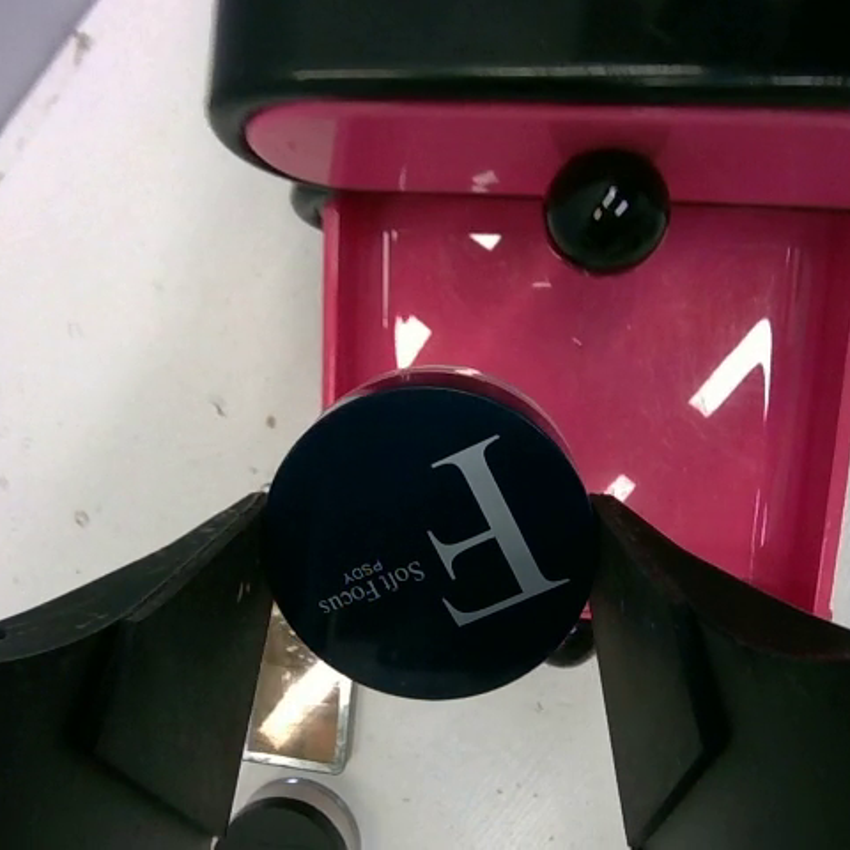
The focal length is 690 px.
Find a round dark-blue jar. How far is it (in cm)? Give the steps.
Position in the image: (431, 555)
Edge pixels: (314, 424), (545, 655)
Apparent size = √((545 - 314)² + (655 - 424)²) = 327 px
True size ≈ 6.1 cm
Distance from the camera = focal length · true size / apparent size = 690 · 6.1 / 327 = 12.9 cm
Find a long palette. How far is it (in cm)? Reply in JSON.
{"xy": [307, 700], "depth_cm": 31.8}
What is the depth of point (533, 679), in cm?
31.4
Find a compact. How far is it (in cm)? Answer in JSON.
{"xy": [289, 824], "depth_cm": 29.8}
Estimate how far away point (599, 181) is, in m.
0.157
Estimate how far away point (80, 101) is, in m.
0.343
